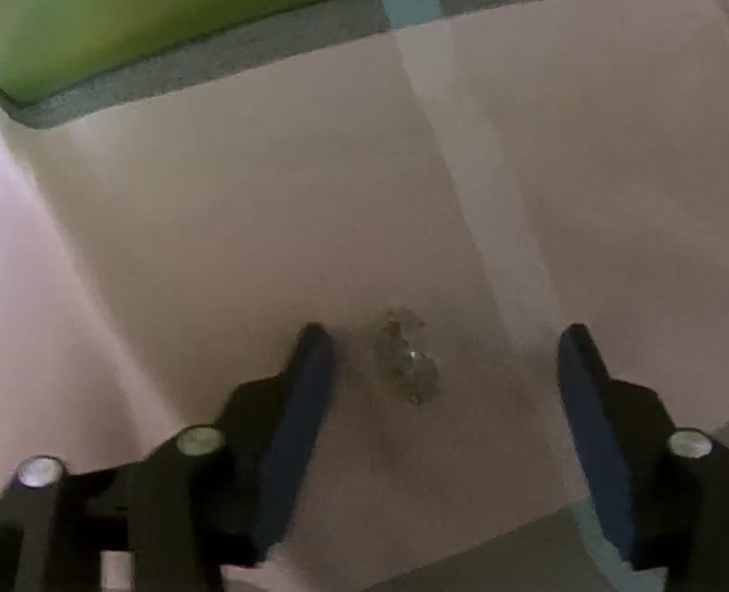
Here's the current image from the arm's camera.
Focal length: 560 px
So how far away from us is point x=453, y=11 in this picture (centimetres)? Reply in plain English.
The distance between the lens and point x=453, y=11 is 14.1 centimetres.

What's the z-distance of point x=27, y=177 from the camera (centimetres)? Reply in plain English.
The distance from the camera to point x=27, y=177 is 12.4 centimetres.

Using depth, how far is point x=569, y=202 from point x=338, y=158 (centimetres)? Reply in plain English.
Point x=338, y=158 lies at a distance from point x=569, y=202 of about 5.9 centimetres.

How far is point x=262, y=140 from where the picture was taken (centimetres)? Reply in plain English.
Point x=262, y=140 sits 13.6 centimetres from the camera.

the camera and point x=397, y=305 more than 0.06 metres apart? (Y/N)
Y

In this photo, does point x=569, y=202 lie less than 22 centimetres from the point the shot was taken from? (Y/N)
Y

